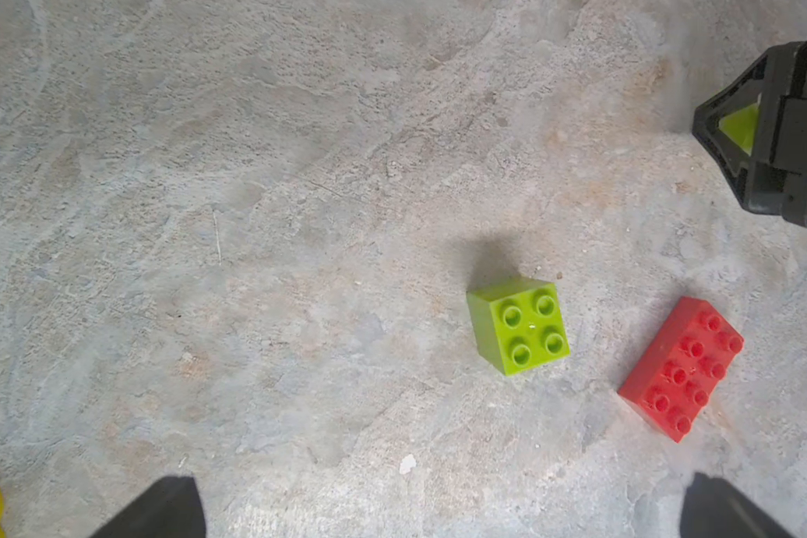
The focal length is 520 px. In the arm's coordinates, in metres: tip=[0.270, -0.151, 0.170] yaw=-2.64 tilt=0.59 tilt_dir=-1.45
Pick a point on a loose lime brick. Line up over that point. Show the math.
Loose lime brick: pixel (519, 325)
Going straight down, the gripper lands at: (365, 339)
Gap right in the image ≈ 0.061 m
Gap up in the image ≈ 0.009 m
Image right, in the arm's axes = (cos(yaw), sin(yaw)) = (cos(-2.64), sin(-2.64)) = (-0.877, -0.481)
Image up, in the arm's axes = (-sin(yaw), cos(yaw)) = (0.481, -0.877)
Move = gap right * image right + gap up * image up = 0.061 * (-0.877, -0.481) + 0.009 * (0.481, -0.877) = (-0.049, -0.037) m
Target = tip + move = (0.270, -0.151) + (-0.049, -0.037) = (0.221, -0.188) m
Length of the move = sqrt((-0.049)^2 + (-0.037)^2) = 0.061 m
Lined up already (within 0.02 m)? 0.061 >= 0.02, so no
